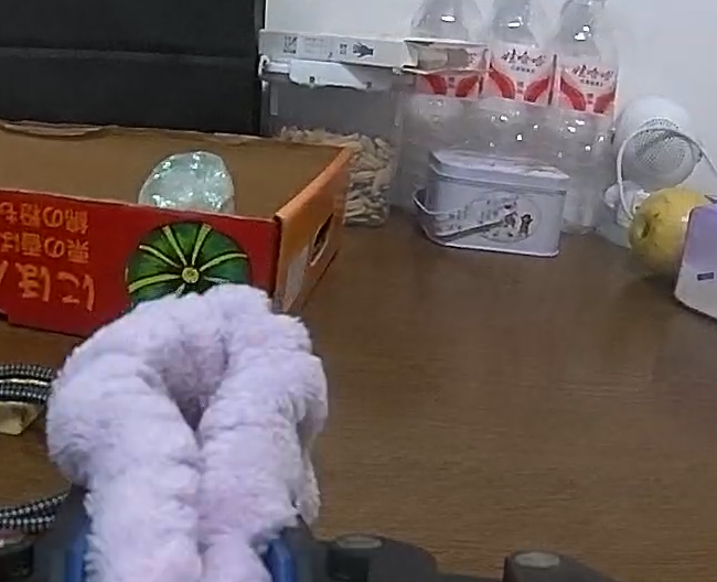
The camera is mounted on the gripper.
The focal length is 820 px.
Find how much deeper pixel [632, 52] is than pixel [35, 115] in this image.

113mm

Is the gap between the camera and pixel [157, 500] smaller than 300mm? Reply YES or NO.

YES

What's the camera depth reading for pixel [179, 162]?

513mm

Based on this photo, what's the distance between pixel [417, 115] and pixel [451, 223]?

106mm

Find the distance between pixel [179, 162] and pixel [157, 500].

427mm

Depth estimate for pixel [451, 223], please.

618mm

